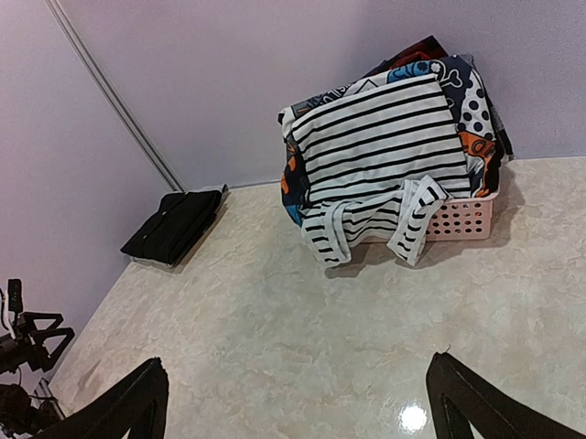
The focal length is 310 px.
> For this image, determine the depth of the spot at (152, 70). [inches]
approx. 26.3 in
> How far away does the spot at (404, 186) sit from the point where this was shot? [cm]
approx. 37.2 cm
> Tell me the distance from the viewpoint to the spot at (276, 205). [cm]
approx. 66.8 cm
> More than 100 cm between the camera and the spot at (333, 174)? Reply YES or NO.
NO
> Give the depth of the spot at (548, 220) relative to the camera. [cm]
approx. 33.8 cm
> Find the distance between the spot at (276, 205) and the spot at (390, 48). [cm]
approx. 38.9 cm
